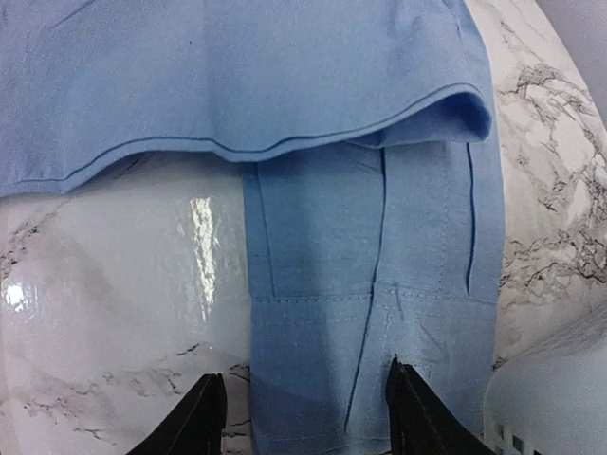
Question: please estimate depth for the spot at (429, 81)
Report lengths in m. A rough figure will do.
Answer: Roughly 0.09 m from the viewpoint.

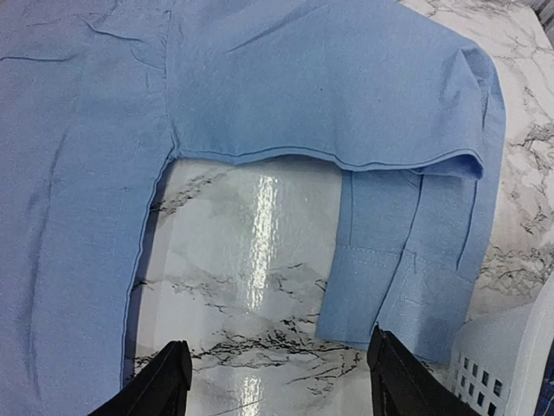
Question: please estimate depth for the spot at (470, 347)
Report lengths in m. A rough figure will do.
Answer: Roughly 0.12 m from the viewpoint.

